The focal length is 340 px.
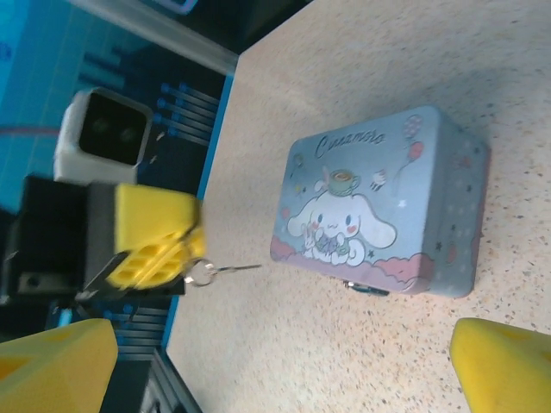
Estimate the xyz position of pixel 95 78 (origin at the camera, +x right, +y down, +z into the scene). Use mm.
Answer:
(-384, -274, 719)

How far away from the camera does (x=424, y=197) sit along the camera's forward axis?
214mm

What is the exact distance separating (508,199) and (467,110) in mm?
88

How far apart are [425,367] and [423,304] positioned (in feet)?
0.159

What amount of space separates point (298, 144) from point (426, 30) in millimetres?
175

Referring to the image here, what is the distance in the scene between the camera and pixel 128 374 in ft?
2.554

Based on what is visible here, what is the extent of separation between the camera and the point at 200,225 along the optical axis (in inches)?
6.49

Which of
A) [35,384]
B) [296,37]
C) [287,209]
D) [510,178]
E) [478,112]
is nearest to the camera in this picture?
[35,384]

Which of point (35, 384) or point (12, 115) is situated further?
point (12, 115)

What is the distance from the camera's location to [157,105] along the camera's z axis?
2.587 ft

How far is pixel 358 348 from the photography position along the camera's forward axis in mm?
320

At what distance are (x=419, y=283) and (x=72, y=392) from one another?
0.624 ft

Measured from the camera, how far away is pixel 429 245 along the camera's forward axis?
0.213 m

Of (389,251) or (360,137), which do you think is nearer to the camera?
(389,251)

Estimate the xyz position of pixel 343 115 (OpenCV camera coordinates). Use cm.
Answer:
(8.5, -11.5, 42.3)

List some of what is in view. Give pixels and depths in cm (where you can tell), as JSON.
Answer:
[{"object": "padlock", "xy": [366, 287]}, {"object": "tin", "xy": [379, 215], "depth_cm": 24.1}, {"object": "key", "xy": [227, 268]}]

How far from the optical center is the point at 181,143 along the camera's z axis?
0.824 m

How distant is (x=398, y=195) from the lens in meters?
0.232
